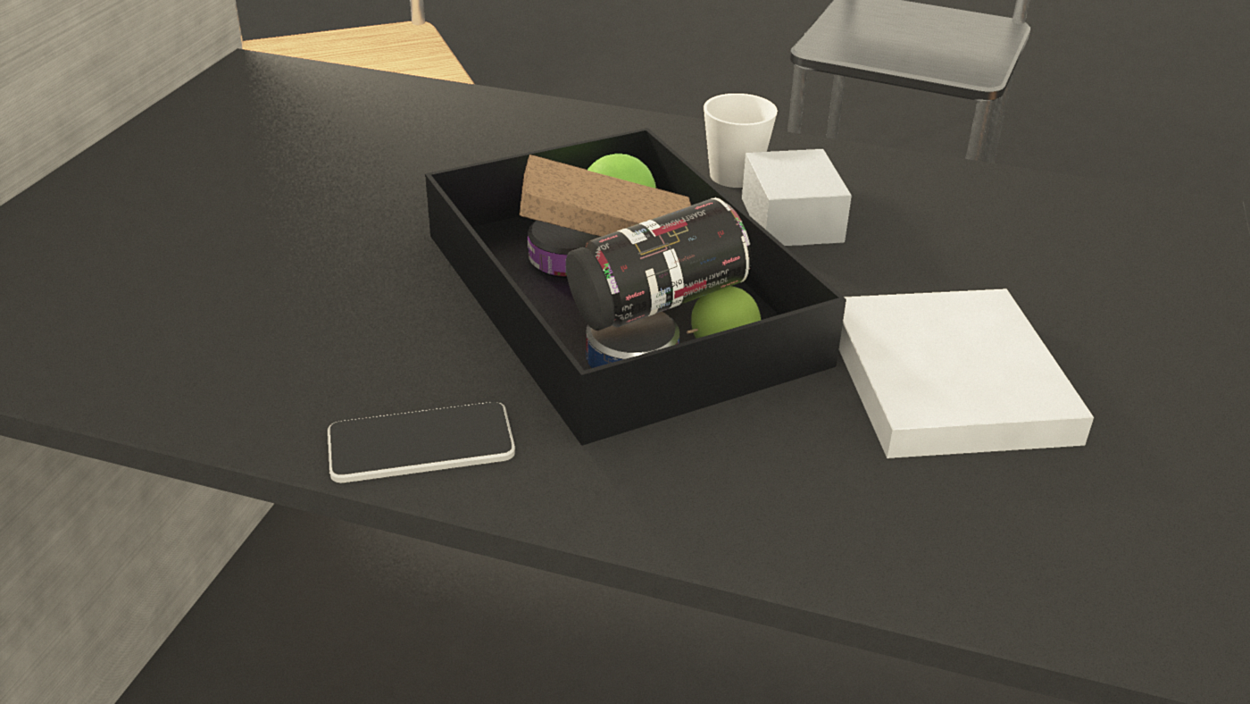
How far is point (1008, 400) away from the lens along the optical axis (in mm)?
1031

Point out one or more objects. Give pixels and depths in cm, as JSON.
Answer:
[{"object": "phone", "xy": [419, 441], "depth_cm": 101.0}, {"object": "box", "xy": [590, 198], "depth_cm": 114.8}]

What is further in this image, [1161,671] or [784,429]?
[784,429]

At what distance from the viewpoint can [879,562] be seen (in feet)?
3.017

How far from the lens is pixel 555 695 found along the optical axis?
1743 mm

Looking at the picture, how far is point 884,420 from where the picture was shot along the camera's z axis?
40.06 inches

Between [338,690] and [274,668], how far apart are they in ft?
0.352

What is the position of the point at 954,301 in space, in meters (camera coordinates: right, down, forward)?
(0.314, -0.048, 1.154)

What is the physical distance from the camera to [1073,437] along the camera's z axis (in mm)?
1027

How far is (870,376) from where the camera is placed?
1055 mm

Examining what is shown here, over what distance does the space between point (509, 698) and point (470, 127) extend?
2.657 feet

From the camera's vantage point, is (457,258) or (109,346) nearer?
(109,346)

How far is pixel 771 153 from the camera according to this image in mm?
1340

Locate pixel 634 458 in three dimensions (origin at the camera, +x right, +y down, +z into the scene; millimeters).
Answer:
(8, 89, 1010)

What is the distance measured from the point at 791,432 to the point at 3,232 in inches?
33.89

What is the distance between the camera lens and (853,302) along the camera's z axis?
3.770ft

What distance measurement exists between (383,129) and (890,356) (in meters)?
0.736

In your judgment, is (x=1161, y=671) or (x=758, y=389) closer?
(x=1161, y=671)
